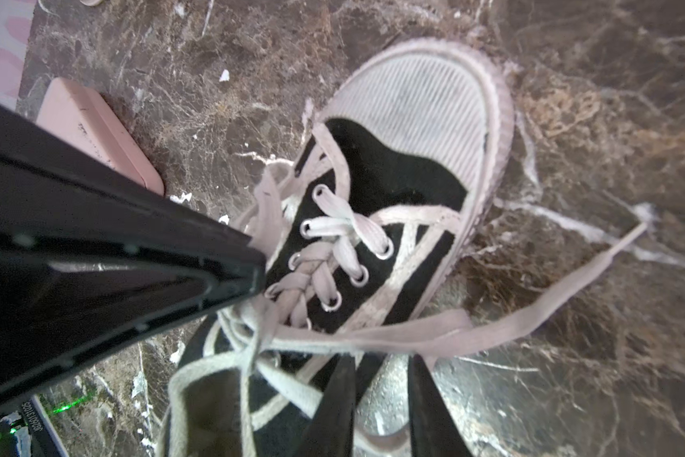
According to the camera on the gripper, do we move up or down to point at the shoe? up
Before approaching the pink case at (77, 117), how far must I move horizontally and vertically to be lined up, in cm? left by 25.7, up by 5.5
How far to the side of the end effector does the shoe lie, in cm? left by 0.7
How far is the pink case beyond where the jaws currently end, along the gripper axis, in cm? 18.3
